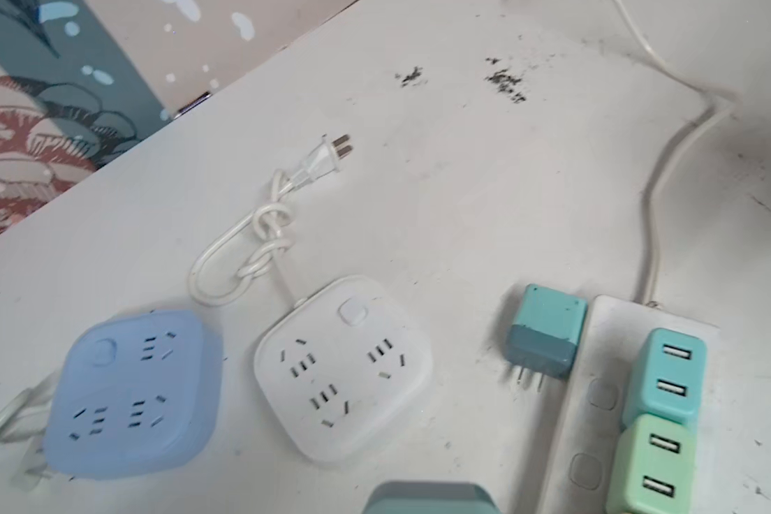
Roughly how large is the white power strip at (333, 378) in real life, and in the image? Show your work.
Physical span ≈ 9.7 cm
Opposite edges: (280, 420), (411, 319)
Apparent span = √((411 - 280)² + (420 - 319)²) = 165 px
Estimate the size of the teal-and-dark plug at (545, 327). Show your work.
Physical span ≈ 4.9 cm
Opposite edges: (533, 370), (557, 291)
Apparent span = √((557 - 533)² + (370 - 291)²) = 83 px
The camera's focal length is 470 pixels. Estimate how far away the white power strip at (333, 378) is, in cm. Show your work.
Depth = focal length · physical span / apparent span = 470 · 9.7 / 165 = 27.6 cm
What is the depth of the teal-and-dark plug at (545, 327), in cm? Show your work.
Depth = focal length · physical span / apparent span = 470 · 4.9 / 83 = 27.7 cm
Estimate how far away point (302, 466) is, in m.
0.294
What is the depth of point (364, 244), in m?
0.369
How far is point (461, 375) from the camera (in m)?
0.310
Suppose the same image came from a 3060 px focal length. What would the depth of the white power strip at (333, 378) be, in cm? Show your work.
Depth = focal length · physical span / apparent span = 3060 · 9.7 / 165 = 179.9 cm
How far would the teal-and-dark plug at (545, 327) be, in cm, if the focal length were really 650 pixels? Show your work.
Depth = focal length · physical span / apparent span = 650 · 4.9 / 83 = 38.4 cm
